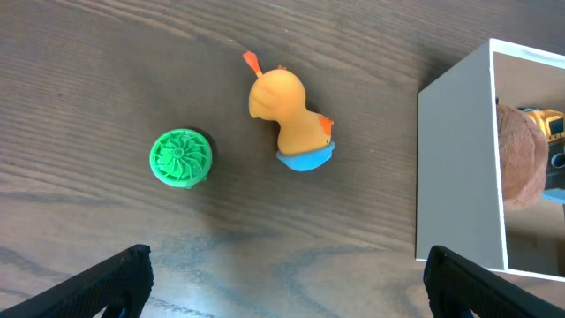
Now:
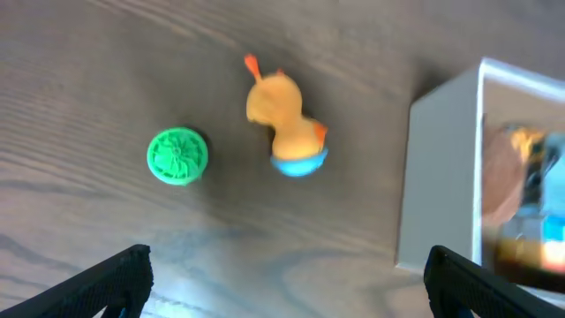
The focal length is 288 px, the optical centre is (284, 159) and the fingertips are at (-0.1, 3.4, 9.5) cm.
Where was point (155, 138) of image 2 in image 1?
[157, 140]
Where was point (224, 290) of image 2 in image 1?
[235, 294]
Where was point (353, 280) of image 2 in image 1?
[371, 278]
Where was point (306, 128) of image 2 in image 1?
[312, 120]
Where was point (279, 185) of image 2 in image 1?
[286, 182]
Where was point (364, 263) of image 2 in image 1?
[381, 260]
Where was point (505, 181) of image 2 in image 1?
[525, 162]
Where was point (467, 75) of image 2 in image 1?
[476, 54]
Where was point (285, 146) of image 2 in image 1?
[291, 141]
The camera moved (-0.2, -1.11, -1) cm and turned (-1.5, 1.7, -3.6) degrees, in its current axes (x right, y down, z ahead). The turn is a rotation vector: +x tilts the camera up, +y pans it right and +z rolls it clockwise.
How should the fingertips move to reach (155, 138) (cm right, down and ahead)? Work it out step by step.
Same point in image 1: (157, 140)
Lens distortion: small
Without the rotation = (157, 140) rotated by (1.5, -1.7, 3.6) degrees = (148, 124)
Disparity in y = 124 - 138 = -14 px
Pixels from centre = 124 - 159 = -35 px
Depth = (focal length × move down - pixels from centre × move ahead) / disparity = (288 × (-1.11) - (-35) × (-1)) / (-14) = (-319.68 - 35) / (-14) = -354.68 / (-14) = 25.3 cm
Right of the camera = (x - centre x) × depth / focal length = (155 - 284) × 25.3 / 288 = -11.3 cm
Down from the camera = (y - centre y) × depth / focal length = (138 - 159) × 25.3 / 288 = -1.8 cm
Offset = (right, down, depth) - fingertips = (-11.3, -1.8, 25.3) - (-0.1, 3.4, 9.5) = (-11.2, -5.2, 15.8) cm
Between the fingers? no
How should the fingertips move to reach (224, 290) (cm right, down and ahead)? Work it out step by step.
Same point in image 1: (235, 294)
Lens distortion: small
Without the rotation = (235, 294) rotated by (1.5, -1.7, 3.6) degrees = (219, 282)
Disparity in y = 282 - 290 = -8 px, too small to triangulate
Depth ≈ 26.3 cm
Right of the camera = (x - centre x) × depth / focal length = (224 - 284) × 26.3 / 288 = -5.5 cm
Down from the camera = (y - centre y) × depth / focal length = (290 - 159) × 26.3 / 288 = 12.0 cm
Offset = (right, down, depth) - fingertips = (-5.5, 12.0, 26.3) - (-0.1, 3.4, 9.5) = (-5.4, 8.6, 16.8) cm
Between the fingers? no
